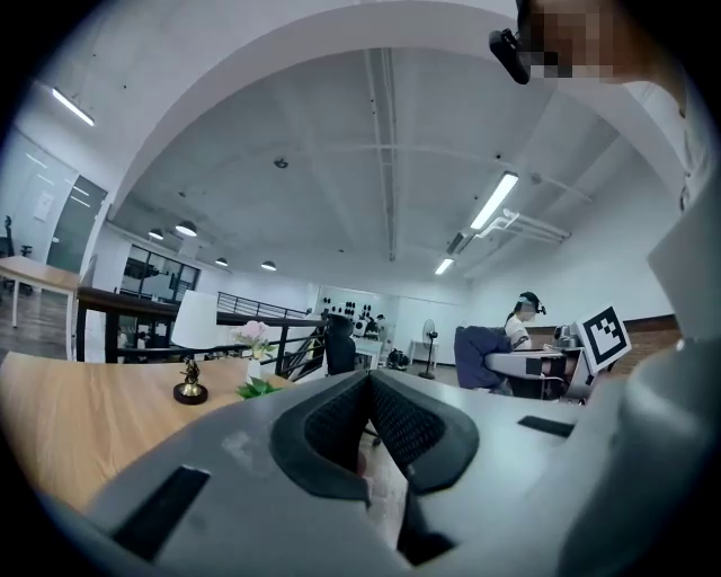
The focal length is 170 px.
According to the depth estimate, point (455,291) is 4.9m from the camera.
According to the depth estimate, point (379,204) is 3.1m from the camera.
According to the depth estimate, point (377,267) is 5.6m from the camera.
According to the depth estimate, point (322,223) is 4.0m from the camera.
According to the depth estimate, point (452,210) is 2.8m from the camera.
